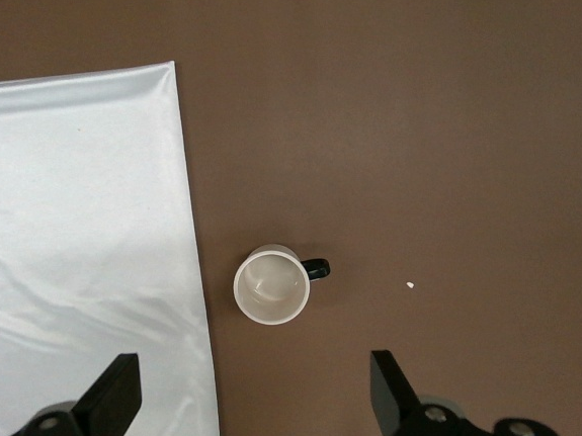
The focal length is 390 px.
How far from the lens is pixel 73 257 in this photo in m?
0.57

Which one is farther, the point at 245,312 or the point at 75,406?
the point at 245,312

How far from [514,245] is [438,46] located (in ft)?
1.01

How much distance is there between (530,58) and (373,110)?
0.762 ft

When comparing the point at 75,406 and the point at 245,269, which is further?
the point at 245,269

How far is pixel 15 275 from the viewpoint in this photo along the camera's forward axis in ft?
1.86

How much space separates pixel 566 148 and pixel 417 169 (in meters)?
0.21

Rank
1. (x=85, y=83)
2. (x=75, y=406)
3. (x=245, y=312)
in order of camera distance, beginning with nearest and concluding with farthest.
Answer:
1. (x=75, y=406)
2. (x=245, y=312)
3. (x=85, y=83)

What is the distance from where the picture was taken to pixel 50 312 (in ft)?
1.88

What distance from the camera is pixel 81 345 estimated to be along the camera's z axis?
578 mm

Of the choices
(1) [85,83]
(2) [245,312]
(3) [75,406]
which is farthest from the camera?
(1) [85,83]

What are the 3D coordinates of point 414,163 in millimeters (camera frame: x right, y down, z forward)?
(176, -78, 564)

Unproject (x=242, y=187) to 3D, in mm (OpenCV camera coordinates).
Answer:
(-70, -44, 564)

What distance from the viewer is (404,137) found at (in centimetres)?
56.0

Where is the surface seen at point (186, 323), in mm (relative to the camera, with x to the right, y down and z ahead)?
(-155, 156, 578)

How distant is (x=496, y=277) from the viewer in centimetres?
57.9

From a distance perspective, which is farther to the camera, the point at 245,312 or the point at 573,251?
the point at 573,251

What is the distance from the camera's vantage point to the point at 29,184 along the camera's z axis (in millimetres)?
558

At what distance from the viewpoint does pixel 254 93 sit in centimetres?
55.3

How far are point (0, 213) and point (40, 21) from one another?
283mm

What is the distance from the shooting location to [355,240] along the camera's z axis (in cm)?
57.2

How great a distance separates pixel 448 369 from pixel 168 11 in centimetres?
66.2

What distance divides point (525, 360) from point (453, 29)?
0.49 m
